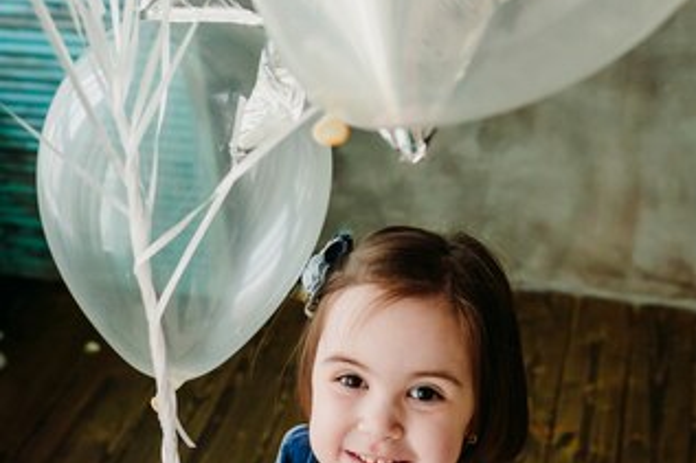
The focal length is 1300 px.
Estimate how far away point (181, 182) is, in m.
1.181
